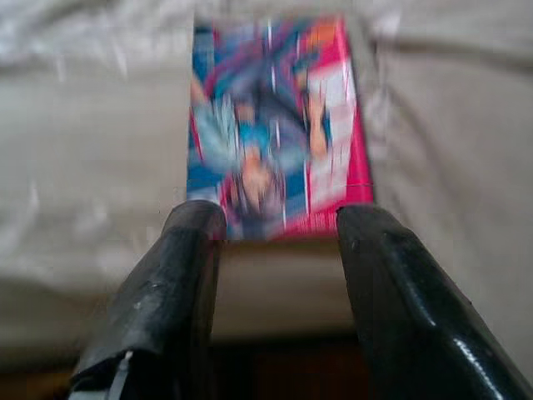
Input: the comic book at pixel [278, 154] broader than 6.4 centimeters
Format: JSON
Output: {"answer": true}
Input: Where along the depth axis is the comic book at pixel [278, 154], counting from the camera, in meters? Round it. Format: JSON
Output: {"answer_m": 0.27}
